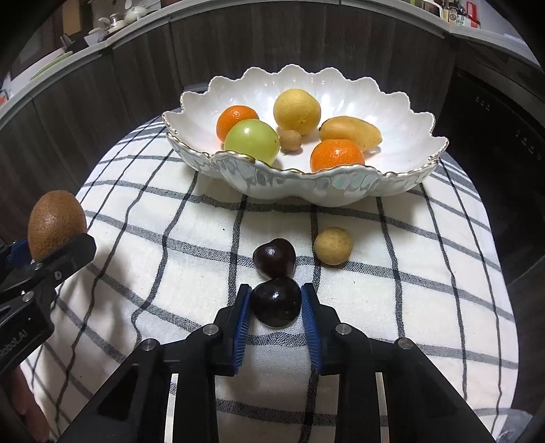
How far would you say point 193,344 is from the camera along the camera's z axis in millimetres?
67

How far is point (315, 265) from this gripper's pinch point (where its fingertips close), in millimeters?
33

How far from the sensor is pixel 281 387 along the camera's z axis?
9.7 cm

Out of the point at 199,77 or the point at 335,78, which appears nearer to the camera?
the point at 335,78

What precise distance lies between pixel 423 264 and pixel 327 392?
0.392ft

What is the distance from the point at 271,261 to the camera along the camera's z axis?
0.123 metres

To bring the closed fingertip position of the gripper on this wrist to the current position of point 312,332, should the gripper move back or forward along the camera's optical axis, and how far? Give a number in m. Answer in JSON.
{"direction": "back", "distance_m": 0.048}

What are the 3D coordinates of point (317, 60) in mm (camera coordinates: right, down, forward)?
(136, -571, 501)

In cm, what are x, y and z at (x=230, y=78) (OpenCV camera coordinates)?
(-16.7, -57.6, 60.3)

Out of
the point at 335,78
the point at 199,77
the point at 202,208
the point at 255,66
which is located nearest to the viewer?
the point at 202,208

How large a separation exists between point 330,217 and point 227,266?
0.089m

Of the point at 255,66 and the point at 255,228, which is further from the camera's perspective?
the point at 255,66

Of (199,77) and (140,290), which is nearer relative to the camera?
(140,290)

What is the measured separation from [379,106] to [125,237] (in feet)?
1.104

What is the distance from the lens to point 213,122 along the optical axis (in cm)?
22.2

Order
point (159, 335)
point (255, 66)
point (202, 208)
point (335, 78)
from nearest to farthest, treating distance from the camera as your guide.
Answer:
point (159, 335) → point (202, 208) → point (335, 78) → point (255, 66)

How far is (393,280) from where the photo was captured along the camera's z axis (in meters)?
0.132

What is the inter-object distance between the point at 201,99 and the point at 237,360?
10.59 inches

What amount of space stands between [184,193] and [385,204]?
19.1cm

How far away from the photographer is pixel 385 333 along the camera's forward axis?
0.111 meters

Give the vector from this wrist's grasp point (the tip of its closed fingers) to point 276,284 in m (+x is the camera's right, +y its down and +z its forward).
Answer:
(-0.001, -0.010, -0.017)

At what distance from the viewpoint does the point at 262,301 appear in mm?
107

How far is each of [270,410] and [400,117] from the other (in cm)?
31.0

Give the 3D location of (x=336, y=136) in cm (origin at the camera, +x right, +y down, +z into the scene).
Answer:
(5.7, -9.2, 17.6)

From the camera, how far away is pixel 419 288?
127 mm

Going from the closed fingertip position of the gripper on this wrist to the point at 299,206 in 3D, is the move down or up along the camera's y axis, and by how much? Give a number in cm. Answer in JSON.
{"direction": "up", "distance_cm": 6.0}

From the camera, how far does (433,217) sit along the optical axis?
16.5 centimetres
